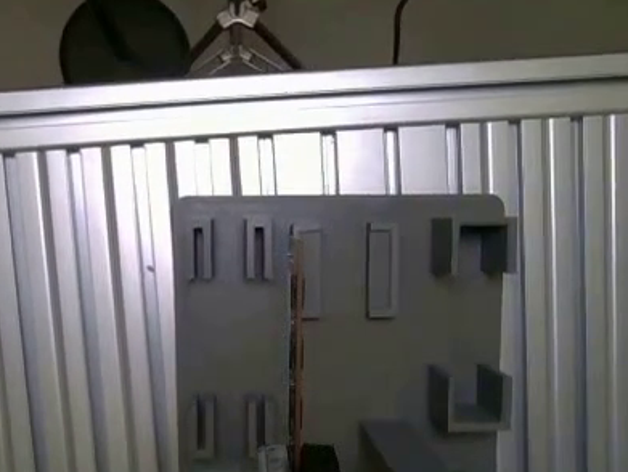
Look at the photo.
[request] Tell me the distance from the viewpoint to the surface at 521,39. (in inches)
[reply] I'd say 47.7 in.
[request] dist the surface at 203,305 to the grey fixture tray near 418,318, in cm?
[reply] Best guess: 13.5 cm.
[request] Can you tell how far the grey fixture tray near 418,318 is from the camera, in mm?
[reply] The camera is 405 mm from the grey fixture tray near 418,318.
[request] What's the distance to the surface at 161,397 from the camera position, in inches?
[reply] The depth is 15.4 in.
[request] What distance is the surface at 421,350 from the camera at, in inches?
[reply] It's about 16.0 in away.
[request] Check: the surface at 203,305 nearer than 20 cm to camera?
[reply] No.
